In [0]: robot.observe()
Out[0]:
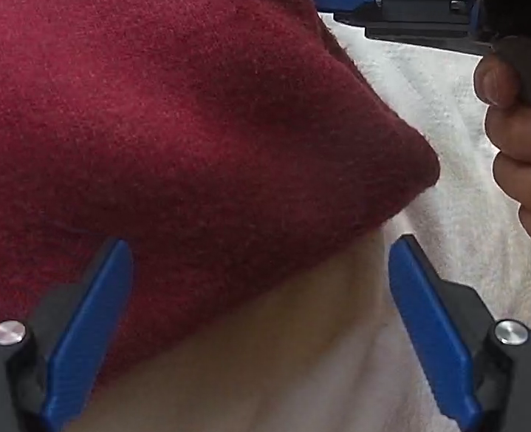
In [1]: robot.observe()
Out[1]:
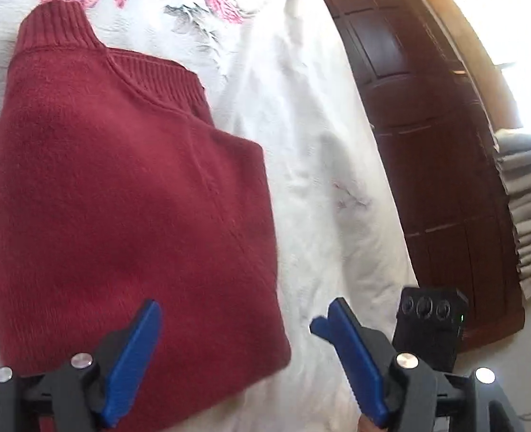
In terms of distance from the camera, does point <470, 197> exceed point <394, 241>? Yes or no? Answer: Yes.
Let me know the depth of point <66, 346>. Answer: 10.0 centimetres.
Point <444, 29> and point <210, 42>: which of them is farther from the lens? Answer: Point <444, 29>.
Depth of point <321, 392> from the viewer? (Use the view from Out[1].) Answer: 39.6 centimetres.
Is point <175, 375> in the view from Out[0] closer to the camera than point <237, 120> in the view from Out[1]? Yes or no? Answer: Yes.
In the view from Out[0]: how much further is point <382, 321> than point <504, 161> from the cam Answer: 5.9 centimetres.
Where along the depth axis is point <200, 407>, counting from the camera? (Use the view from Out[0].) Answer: 16.9 centimetres.
